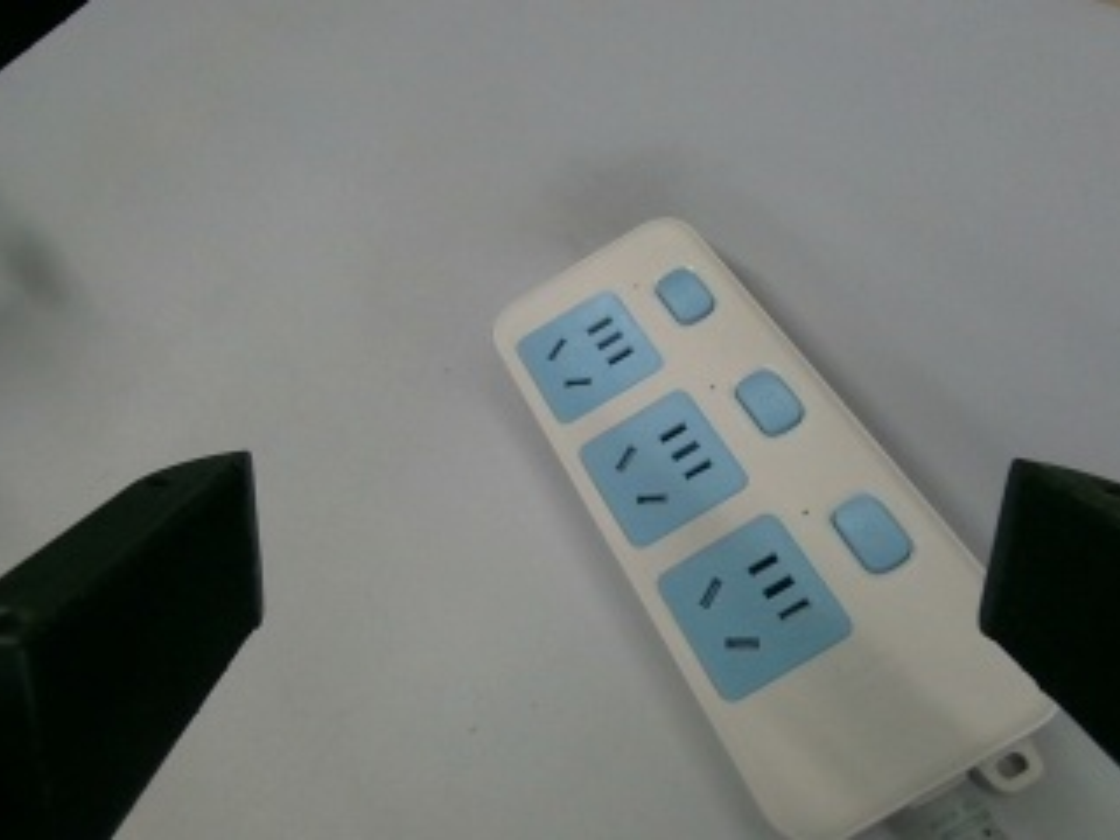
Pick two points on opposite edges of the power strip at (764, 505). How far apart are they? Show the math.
Physical span ≈ 16.1 cm
Endpoints: (615, 246), (930, 791)
Span in pixels = sqrt((930 - 615)^2 + (791 - 246)^2) = 629 px
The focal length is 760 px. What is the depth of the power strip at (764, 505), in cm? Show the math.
Depth = focal length * physical span / span in pixels = 760 * 16.1 / 629 = 19.5 cm
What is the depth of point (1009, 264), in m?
0.224
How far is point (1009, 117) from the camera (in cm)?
24.5
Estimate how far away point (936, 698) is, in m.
0.159
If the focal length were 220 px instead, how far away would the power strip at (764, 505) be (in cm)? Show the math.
Depth = focal length * physical span / span in pixels = 220 * 16.1 / 629 = 5.6 cm
